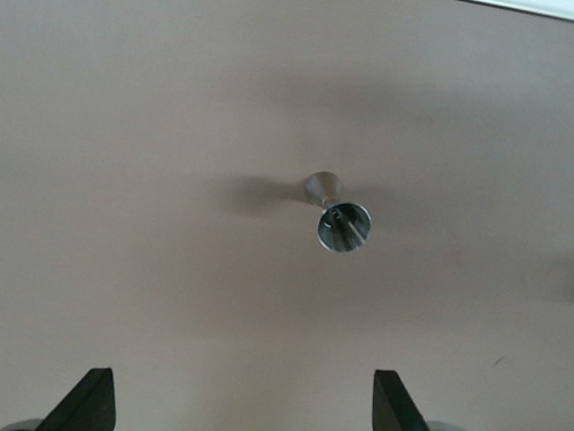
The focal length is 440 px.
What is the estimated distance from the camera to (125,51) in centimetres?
41.6

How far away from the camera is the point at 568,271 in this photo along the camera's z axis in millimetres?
572

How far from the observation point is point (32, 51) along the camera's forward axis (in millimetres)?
406

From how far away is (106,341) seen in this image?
20.79 inches

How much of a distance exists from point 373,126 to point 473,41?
0.419 ft

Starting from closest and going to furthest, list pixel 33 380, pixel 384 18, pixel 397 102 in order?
pixel 384 18 < pixel 397 102 < pixel 33 380

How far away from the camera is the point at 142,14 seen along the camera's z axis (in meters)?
0.407

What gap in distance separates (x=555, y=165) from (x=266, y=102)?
33.9cm

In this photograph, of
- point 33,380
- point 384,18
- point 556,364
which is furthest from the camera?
point 556,364

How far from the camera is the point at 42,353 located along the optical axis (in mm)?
523

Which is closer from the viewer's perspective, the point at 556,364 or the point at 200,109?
the point at 200,109

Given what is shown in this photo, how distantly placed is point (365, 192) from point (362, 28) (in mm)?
169

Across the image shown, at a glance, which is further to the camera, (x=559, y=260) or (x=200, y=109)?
(x=559, y=260)

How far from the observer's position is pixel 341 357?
579 mm

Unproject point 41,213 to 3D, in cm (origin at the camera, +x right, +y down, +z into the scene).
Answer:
(-26.3, -0.2, 46.2)

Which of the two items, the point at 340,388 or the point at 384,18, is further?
the point at 340,388

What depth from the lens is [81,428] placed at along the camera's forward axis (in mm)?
121

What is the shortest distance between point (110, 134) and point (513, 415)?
26.66 inches

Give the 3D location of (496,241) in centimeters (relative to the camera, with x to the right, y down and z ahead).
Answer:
(25.4, 3.2, 54.2)

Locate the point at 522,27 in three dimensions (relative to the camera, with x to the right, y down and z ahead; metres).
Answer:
(0.236, -0.189, 0.454)

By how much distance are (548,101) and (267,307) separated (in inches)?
15.33

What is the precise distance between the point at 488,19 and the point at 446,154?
5.39 inches

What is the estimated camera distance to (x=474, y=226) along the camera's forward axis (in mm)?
531
